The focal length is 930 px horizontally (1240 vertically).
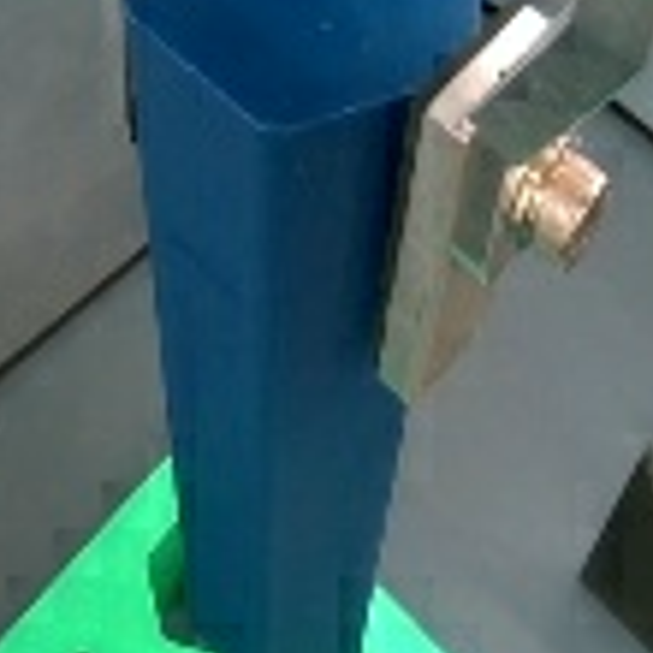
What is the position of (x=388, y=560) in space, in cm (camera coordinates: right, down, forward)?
(2.8, 8.2, 43.2)

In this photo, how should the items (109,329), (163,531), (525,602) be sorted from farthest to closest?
(109,329), (525,602), (163,531)

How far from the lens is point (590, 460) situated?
0.476 metres

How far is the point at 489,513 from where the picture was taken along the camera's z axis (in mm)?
453

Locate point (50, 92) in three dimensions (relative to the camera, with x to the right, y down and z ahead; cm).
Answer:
(-13.9, -8.8, 45.8)

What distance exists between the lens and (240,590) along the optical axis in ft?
0.654

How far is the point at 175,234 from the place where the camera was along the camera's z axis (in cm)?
14.8

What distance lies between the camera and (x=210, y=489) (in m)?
0.186

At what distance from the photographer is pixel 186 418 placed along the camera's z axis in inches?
6.94

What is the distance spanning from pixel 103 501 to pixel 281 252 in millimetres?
317

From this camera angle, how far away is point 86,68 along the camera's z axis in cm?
47.0

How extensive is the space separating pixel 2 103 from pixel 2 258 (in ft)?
0.184

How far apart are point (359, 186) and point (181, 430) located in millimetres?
67

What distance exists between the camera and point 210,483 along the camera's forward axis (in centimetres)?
18.4

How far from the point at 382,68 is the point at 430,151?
1.2cm

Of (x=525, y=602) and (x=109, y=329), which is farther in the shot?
(x=109, y=329)

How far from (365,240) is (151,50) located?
3.7 centimetres

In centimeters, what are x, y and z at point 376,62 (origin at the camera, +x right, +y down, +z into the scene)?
(0.6, -2.6, 12.7)

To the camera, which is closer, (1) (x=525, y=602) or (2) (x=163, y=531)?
(2) (x=163, y=531)

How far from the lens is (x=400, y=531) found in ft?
1.445

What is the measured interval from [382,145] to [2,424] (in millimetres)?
357

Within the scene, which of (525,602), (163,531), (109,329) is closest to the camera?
(163,531)
